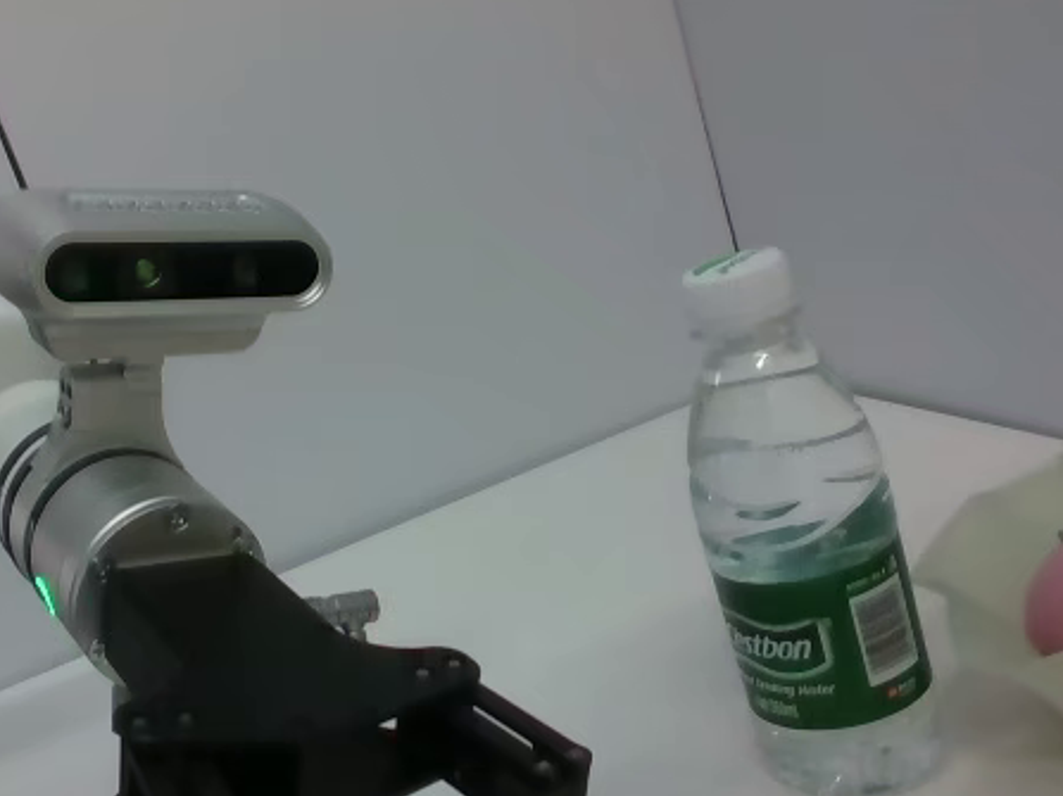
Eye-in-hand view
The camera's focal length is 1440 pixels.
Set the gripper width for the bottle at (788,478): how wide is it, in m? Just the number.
0.057
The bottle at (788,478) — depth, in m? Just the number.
0.437
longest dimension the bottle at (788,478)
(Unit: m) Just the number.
0.179
